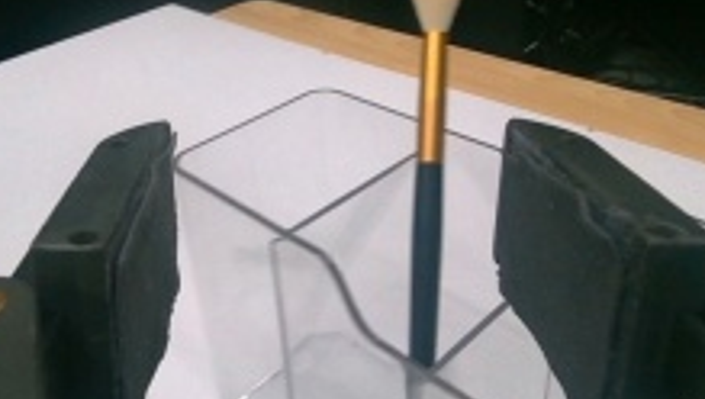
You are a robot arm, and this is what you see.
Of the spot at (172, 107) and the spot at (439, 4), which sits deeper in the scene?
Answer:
The spot at (172, 107) is the farther one.
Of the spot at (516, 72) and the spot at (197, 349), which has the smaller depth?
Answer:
The spot at (197, 349) is closest.
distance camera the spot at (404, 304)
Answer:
Roughly 21.3 centimetres.
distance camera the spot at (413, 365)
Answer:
14.3 centimetres from the camera.
